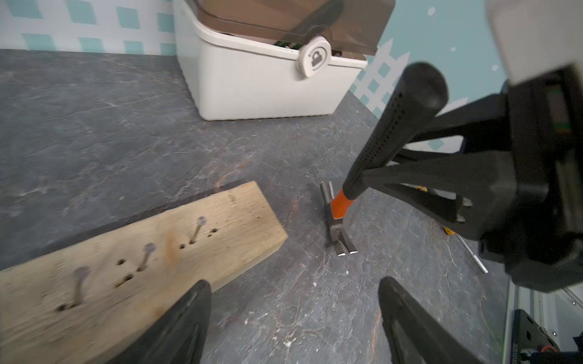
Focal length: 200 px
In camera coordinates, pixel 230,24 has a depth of 232 millimeters.
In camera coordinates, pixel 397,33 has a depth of 552 millimeters.
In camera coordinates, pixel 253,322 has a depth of 206 millimeters.
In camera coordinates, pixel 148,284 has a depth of 161 millimeters.
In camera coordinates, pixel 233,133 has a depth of 347 millimeters.
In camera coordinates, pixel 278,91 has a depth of 338 millimeters.
